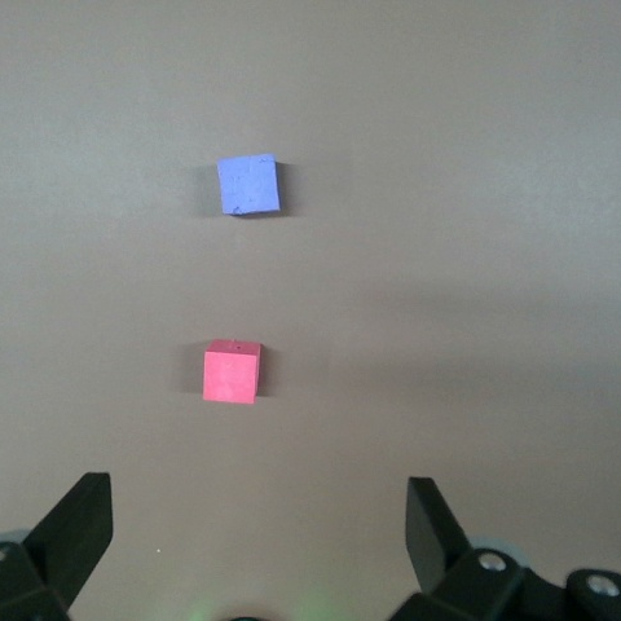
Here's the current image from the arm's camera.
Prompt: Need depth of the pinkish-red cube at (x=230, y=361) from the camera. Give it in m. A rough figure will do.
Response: About 0.58 metres

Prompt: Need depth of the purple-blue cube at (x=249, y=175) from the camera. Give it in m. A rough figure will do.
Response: About 0.54 metres

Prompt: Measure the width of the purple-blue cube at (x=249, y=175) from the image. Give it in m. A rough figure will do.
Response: About 0.06 metres

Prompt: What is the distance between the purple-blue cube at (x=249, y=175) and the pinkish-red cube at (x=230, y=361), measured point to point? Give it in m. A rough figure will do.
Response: About 0.21 metres

